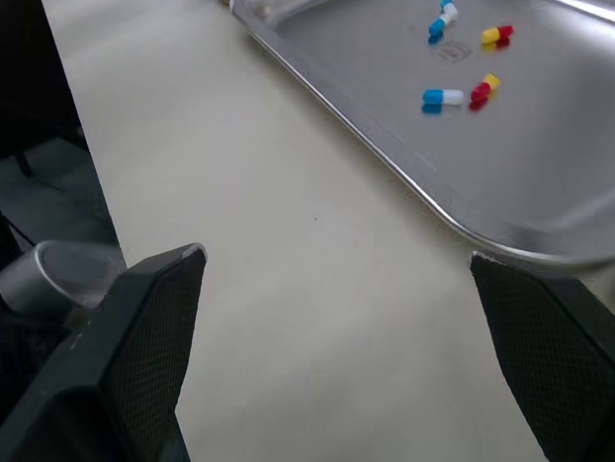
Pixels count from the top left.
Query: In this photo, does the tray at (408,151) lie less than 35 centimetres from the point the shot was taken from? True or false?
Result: true
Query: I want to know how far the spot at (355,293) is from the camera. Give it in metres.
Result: 0.157 metres
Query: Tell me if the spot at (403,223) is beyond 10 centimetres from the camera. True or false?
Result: true
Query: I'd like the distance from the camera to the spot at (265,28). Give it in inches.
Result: 10.4 inches
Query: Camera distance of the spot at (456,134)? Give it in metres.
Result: 0.200 metres
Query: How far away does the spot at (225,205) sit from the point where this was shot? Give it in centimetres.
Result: 20.2 centimetres
